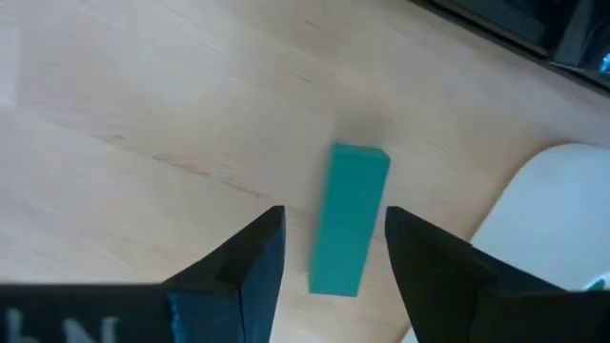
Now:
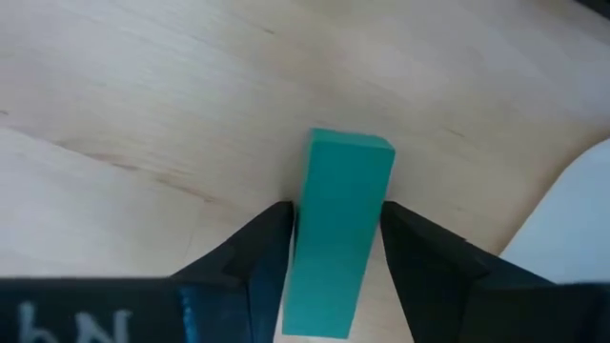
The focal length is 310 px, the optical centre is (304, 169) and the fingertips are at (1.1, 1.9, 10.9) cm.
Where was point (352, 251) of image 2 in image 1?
[360, 231]
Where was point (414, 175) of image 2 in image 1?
[406, 176]
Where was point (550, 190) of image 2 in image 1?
[508, 185]
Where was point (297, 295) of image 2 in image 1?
[321, 263]
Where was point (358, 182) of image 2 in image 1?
[366, 181]
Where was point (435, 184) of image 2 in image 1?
[421, 182]
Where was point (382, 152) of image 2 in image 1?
[382, 162]
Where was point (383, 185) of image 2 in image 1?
[381, 185]
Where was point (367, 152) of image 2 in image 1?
[371, 162]
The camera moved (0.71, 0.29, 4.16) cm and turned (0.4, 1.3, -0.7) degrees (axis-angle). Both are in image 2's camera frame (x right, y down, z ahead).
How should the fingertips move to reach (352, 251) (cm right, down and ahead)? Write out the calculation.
In image 1: (360, 231)
Lens distortion: small
Corrected for the turn = (360, 231) rotated by (-0.4, -1.3, 0.7) degrees = (352, 234)
Shift in y = 234 - 251 = -17 px
Pixels from centre = 234 - 169 = 65 px
Depth = (focal length * move down - pixels from centre * move ahead) / shift = (310 * 0.29 - 65 * 4.16) / (-17) = (89.9 - 270.4) / (-17) = -180.5 / (-17) = 10.6 cm
Right of the camera = (x - centre x) * depth / focal length = (352 - 304) * 10.6 / 310 = 1.6 cm
Down from the camera = (y - centre y) * depth / focal length = (251 - 169) * 10.6 / 310 = 2.8 cm
Offset = (right, down, depth) - fingertips = (1.6, 2.8, 10.6) - (1.1, 1.9, 10.9) = (0.5, 0.9, -0.3) cm
Between the fingers? yes
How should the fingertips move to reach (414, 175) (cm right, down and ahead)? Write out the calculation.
In image 1: (406, 176)
Lens distortion: small
Corrected for the turn = (406, 176) rotated by (-0.4, -1.3, 0.7) degrees = (398, 179)
Shift in x = 398 - 414 = -16 px
Pixels from centre = 398 - 304 = 94 px
Depth = (focal length * move right - pixels from centre * move ahead) / shift = (310 * 0.71 - 94 * 4.16) / (-16) = (220.1 - 391.04) / (-16) = -170.94 / (-16) = 10.7 cm
Right of the camera = (x - centre x) * depth / focal length = (414 - 304) * 10.7 / 310 = 3.8 cm
Down from the camera = (y - centre y) * depth / focal length = (175 - 169) * 10.7 / 310 = 0.2 cm
Offset = (right, down, depth) - fingertips = (3.8, 0.2, 10.7) - (1.1, 1.9, 10.9) = (2.7, -1.7, -0.2) cm
Between the fingers? maybe
